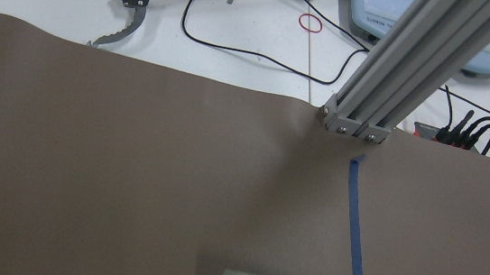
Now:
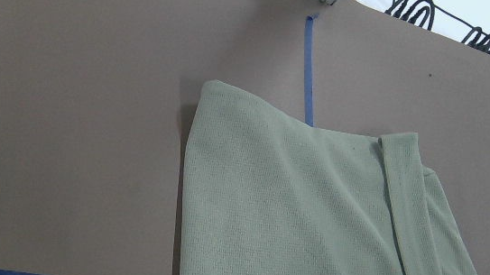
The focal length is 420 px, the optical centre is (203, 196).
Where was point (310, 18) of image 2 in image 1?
[355, 162]
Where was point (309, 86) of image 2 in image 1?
[357, 250]
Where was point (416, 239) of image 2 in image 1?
out of view
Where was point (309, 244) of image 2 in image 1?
out of view
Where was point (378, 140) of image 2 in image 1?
out of view
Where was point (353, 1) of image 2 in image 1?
[405, 133]
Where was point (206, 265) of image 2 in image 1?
out of view
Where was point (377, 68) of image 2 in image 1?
[441, 217]
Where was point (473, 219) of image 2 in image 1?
out of view
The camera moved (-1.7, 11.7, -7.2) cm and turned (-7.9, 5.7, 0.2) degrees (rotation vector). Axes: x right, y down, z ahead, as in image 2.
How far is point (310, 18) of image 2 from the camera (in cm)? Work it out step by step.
Same point in image 1: (355, 162)
Lens distortion: small
Corrected for the turn = (355, 162) rotated by (7.9, -5.7, -0.2) degrees = (312, 104)
Parallax in y = 104 - 18 = 86 px
Pixels from centre = 104 - 196 = -92 px
Depth = (focal length × move down - pixels from centre × move ahead) / parallax = (420 × 11.7 - (-92) × (-7.2)) / 86 = (4914 - 662.4) / 86 = 4251.6 / 86 = 49.4 cm
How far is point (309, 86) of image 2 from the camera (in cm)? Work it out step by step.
Same point in image 1: (357, 250)
Lens distortion: small
Corrected for the turn = (357, 250) rotated by (7.9, -5.7, -0.2) degrees = (310, 191)
Parallax in y = 191 - 86 = 105 px
Pixels from centre = 191 - 196 = -5 px
Depth = (focal length × move down - pixels from centre × move ahead) / parallax = (420 × 11.7 - (-5) × (-7.2)) / 105 = (4914 - 36) / 105 = 4878 / 105 = 46.5 cm
